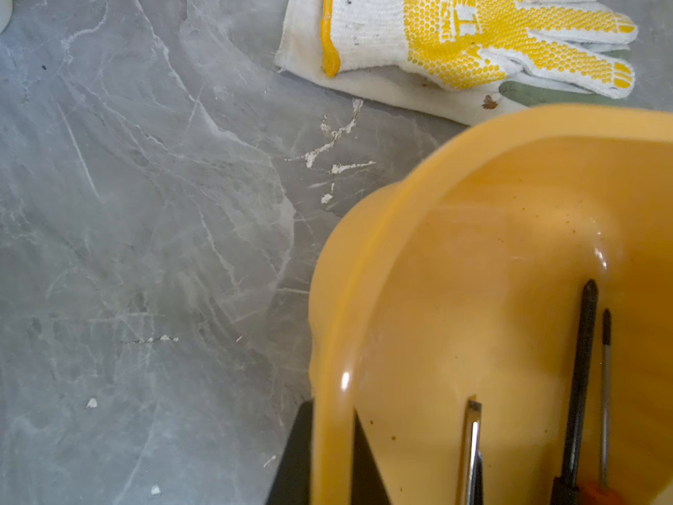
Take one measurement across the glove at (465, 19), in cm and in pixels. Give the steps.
Real size ≈ 22.8 cm
Edges: (324, 12), (637, 29)
Size in pixels = √((637 − 324)² + (29 − 12)²) = 313 px
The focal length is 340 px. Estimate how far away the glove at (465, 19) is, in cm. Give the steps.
Distance = focal length × real size / size in pixels = 340 × 22.8 / 313 = 24.8 cm
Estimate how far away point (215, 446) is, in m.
0.17
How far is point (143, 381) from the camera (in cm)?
16.9
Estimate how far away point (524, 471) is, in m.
0.16
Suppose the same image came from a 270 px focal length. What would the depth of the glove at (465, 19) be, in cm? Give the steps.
Distance = focal length × real size / size in pixels = 270 × 22.8 / 313 = 19.7 cm
